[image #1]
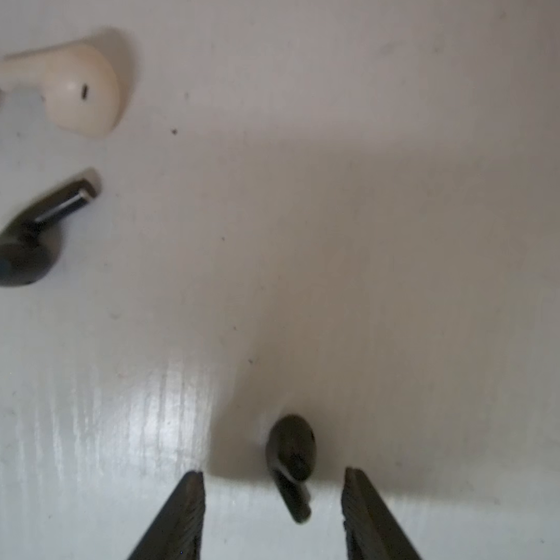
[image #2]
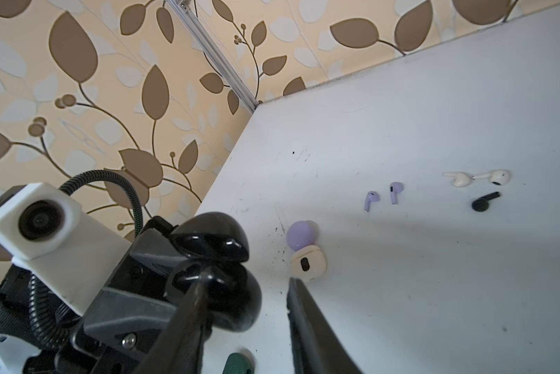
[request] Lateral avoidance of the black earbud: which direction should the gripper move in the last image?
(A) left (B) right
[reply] (A) left
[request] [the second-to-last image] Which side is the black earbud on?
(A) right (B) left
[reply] (B) left
